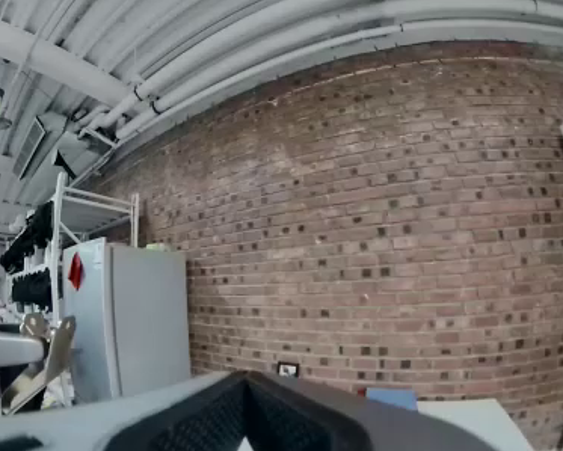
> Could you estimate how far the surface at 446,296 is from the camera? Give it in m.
0.840 meters
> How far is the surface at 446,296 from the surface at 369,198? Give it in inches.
21.2 inches
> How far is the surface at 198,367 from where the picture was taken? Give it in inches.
46.3 inches
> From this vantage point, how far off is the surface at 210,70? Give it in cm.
117.9 centimeters
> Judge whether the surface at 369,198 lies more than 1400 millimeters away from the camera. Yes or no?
no
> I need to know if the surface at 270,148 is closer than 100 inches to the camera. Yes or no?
yes
